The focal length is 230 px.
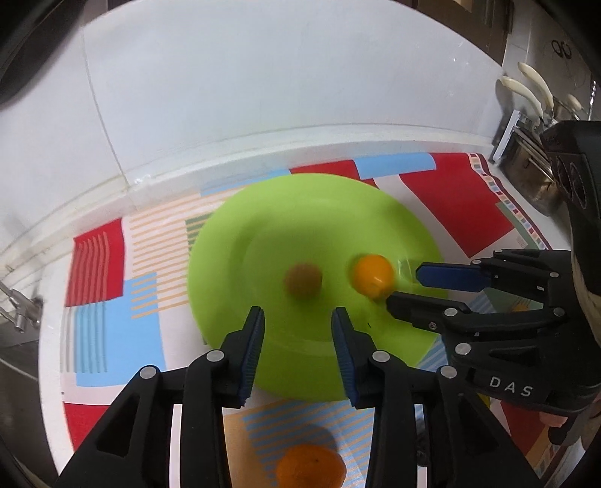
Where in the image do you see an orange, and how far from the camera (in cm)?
[372, 276], 16.6 cm

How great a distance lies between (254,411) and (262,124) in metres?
0.264

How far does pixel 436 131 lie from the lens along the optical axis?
29.9cm

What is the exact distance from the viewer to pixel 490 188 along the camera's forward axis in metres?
0.304

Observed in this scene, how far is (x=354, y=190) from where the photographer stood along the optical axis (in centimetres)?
23.5

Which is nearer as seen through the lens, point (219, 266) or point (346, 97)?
point (219, 266)

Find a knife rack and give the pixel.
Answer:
(526, 124)

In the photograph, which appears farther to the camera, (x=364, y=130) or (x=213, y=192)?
(x=364, y=130)

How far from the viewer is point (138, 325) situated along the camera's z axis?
156 mm

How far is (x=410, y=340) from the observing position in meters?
0.144

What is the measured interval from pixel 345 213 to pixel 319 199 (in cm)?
3.0

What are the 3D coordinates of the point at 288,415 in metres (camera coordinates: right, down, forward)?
(-0.006, 0.107, 0.127)

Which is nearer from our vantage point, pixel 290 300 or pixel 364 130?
pixel 290 300

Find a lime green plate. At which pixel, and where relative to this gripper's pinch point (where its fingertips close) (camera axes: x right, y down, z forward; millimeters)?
(301,210), offset (4, -78, 97)

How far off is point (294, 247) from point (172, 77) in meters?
0.201

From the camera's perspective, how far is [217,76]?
0.158m

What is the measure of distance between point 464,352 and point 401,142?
0.307m

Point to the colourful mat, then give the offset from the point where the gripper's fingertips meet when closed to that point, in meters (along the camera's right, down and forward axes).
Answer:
[451, 195], offset (0.222, -0.120, 0.141)

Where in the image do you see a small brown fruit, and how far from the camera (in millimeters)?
(302, 280), 166 millimeters

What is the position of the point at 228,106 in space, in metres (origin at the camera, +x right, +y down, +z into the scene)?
(-0.069, -0.148, 0.189)

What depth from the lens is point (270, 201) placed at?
0.740 ft

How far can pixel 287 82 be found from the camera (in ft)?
0.615
